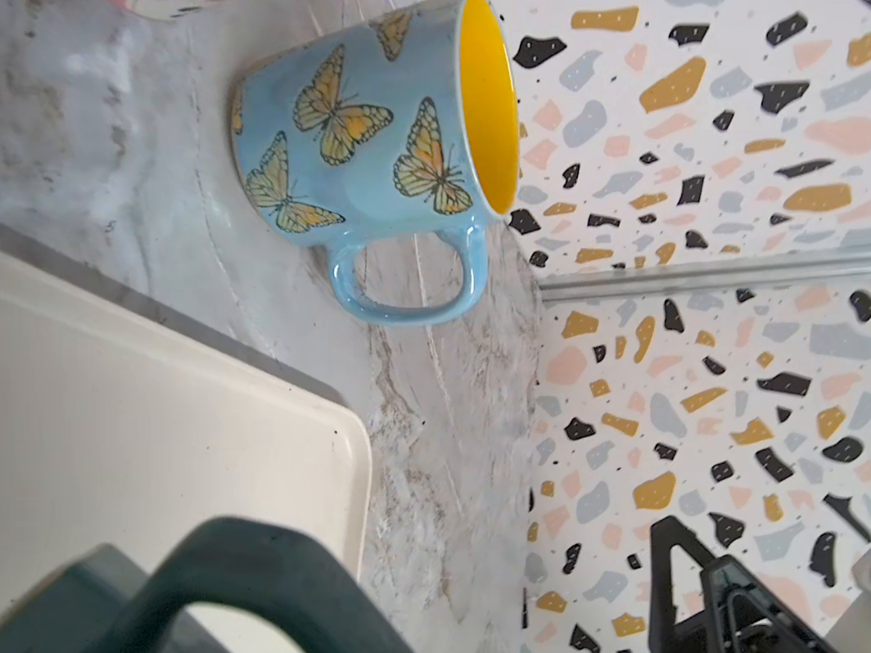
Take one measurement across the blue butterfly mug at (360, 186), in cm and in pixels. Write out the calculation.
True size ≈ 13.0 cm
Edges: (267, 219), (518, 132)
Apparent size = √((518 - 267)² + (219 - 132)²) = 266 px
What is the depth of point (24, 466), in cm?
17.3
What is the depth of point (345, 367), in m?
0.343
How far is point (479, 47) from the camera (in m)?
0.252
